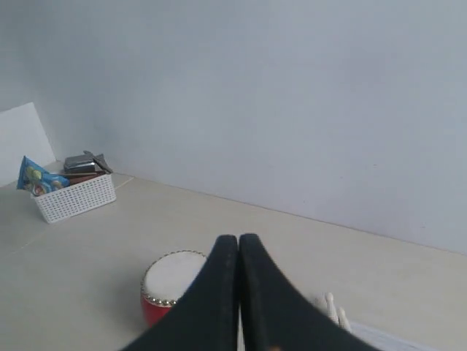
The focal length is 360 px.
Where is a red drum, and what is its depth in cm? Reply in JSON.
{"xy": [166, 287], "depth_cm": 57.7}
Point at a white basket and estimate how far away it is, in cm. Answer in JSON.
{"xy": [74, 193], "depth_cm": 103.3}
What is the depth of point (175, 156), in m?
1.050
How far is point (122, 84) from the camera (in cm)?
103.0
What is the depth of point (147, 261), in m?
0.816
